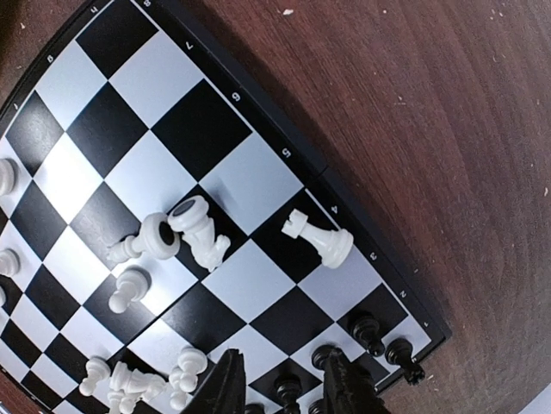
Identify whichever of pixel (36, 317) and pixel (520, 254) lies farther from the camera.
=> Pixel (520, 254).
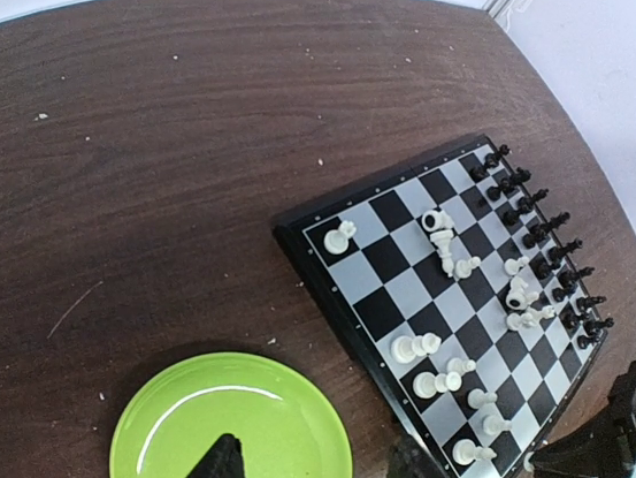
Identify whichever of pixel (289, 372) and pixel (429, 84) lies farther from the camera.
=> Pixel (429, 84).
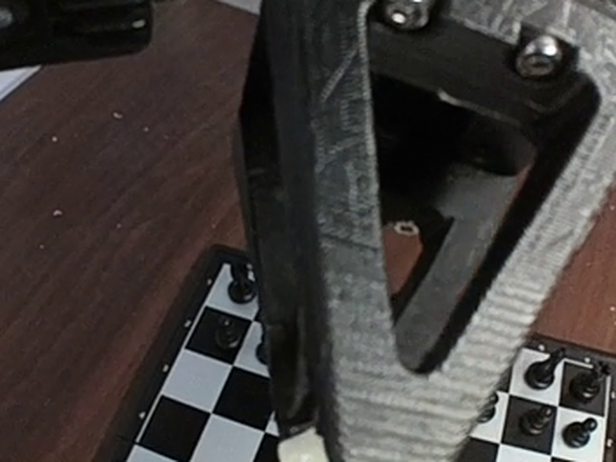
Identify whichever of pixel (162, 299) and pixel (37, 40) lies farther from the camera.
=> Pixel (162, 299).
